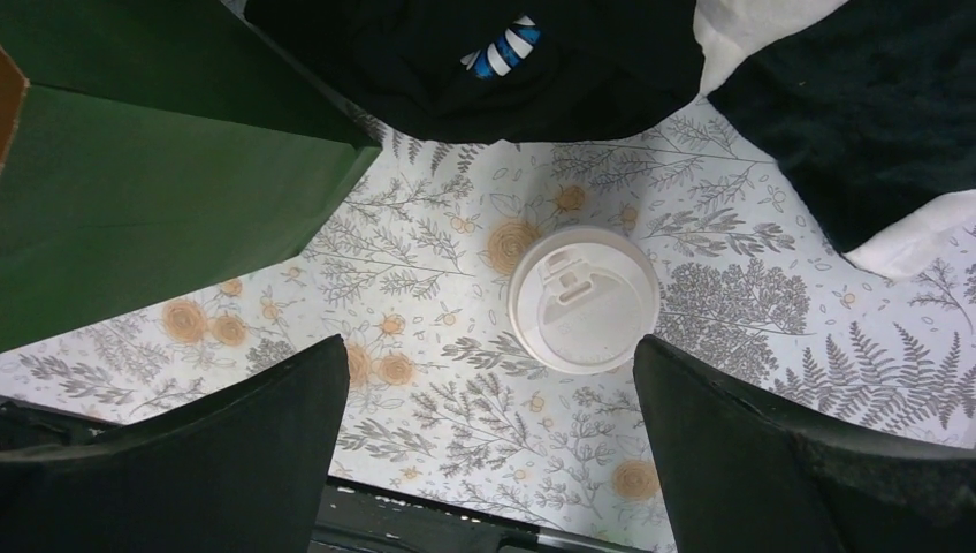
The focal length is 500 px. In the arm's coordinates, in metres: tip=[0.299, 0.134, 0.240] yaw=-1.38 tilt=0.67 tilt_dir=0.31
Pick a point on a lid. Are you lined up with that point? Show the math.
Lid: pixel (584, 293)
Where the gripper would land if lowered vertically: (517, 261)
Offset right in the picture ≈ 0.039 m
Offset up in the picture ≈ -0.017 m
Picture right, in the arm's axes = (cos(yaw), sin(yaw)) = (cos(-1.38), sin(-1.38)) = (0.190, -0.982)
Picture up, in the arm's axes = (-sin(yaw), cos(yaw)) = (0.982, 0.190)
Move = offset right × picture right + offset up × picture up = 0.039 × (0.190, -0.982) + (-0.017) × (0.982, 0.190) = (-0.009, -0.042) m
Goal = tip + move = (0.299, 0.134) + (-0.009, -0.042) = (0.290, 0.092) m
Length of the move = √((-0.009)² + (-0.042)²) = 0.043 m
Lined up (within 0.02 m)? 0.043 ≥ 0.02, so no
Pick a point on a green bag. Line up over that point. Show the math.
Green bag: pixel (184, 160)
Where the gripper would land if lowered vertically: (517, 261)
Offset right in the picture ≈ -0.112 m
Offset up in the picture ≈ 0.055 m
Picture right, in the arm's axes = (cos(yaw), sin(yaw)) = (cos(-1.38), sin(-1.38)) = (0.190, -0.982)
Picture up, in the arm's axes = (-sin(yaw), cos(yaw)) = (0.982, 0.190)
Move = offset right × picture right + offset up × picture up = -0.112 × (0.190, -0.982) + 0.055 × (0.982, 0.190) = (0.033, 0.120) m
Goal = tip + move = (0.299, 0.134) + (0.033, 0.120) = (0.332, 0.254) m
Length of the move = √(0.033² + 0.120²) = 0.124 m
Already lined up (within 0.02 m)? 0.124 ≥ 0.02, so no
